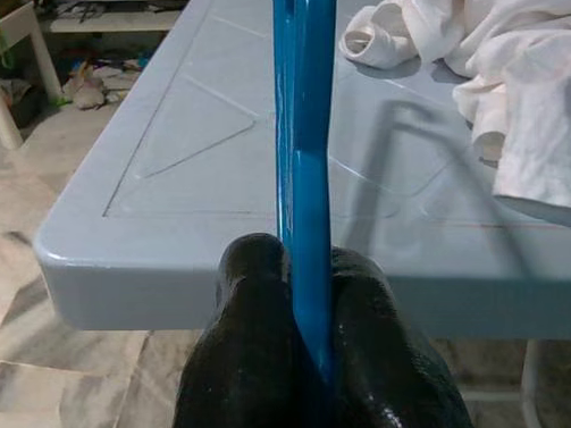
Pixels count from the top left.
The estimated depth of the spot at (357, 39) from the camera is 36.4 cm.
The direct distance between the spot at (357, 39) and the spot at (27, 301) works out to 109.9 cm.
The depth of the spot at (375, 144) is 26.8 cm.
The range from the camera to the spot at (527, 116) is 22.3 cm.
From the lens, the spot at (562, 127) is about 22.0 cm away.
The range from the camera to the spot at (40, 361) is 99.2 cm.
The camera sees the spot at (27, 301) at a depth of 112.5 cm.
